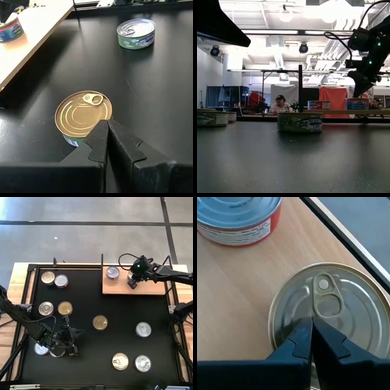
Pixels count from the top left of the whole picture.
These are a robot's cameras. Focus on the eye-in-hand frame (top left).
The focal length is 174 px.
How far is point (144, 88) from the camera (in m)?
0.308
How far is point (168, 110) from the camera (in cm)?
26.8
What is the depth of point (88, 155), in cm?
6.2
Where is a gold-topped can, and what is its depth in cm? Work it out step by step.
Location: (82, 114)
Opposite edges: (61, 131), (103, 95)
Span in pixels = sqrt((103 - 61)**2 + (131 - 95)**2) = 55 px
Actual span ~ 8.4 cm
Distance from the camera = focal length * actual span / span in pixels = 174 * 8.4 / 55 = 26.6 cm
